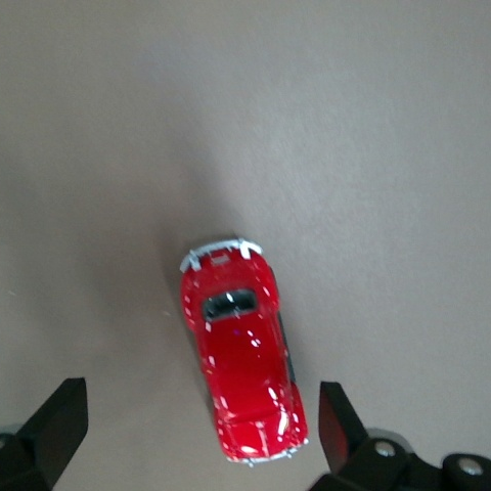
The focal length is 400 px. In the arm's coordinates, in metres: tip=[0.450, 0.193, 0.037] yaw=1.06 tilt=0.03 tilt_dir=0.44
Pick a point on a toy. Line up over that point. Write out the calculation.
Toy: at (241, 352)
Where the gripper would land: (207, 373)
Gap right in the picture ≈ 0.015 m
Gap up in the picture ≈ 0.010 m
Picture right, in the arm's axes = (cos(yaw), sin(yaw)) = (cos(1.06), sin(1.06)) = (0.489, 0.872)
Picture up, in the arm's axes = (-sin(yaw), cos(yaw)) = (-0.872, 0.489)
Move = gap right × picture right + gap up × picture up = 0.015 × (0.489, 0.872) + 0.010 × (-0.872, 0.489) = (-0.001, 0.018) m
Goal = tip + move = (0.450, 0.193) + (-0.001, 0.018) = (0.449, 0.211) m
Distance to move = √((-0.001)² + 0.018²) = 0.018 m
Lined up before moving (within 0.02 m)? 0.018 < 0.02, so yes
